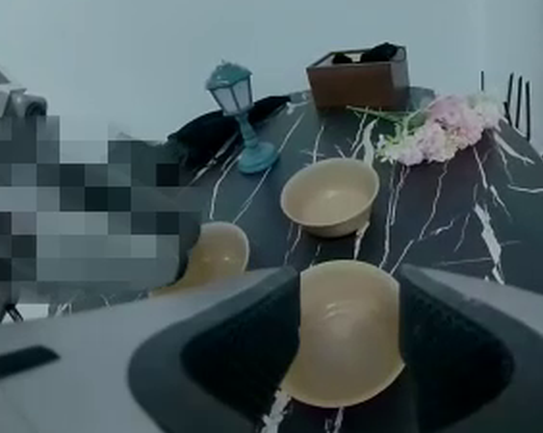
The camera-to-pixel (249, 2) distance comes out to 60 centimeters.
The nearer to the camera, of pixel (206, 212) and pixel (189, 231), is pixel (189, 231).
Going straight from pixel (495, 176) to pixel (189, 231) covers 36 centimeters.
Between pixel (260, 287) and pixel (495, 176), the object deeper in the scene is pixel (495, 176).
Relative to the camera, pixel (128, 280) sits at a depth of 14 centimeters.
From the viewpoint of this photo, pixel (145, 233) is 14 centimeters away.
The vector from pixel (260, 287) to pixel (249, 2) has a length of 74 centimeters.
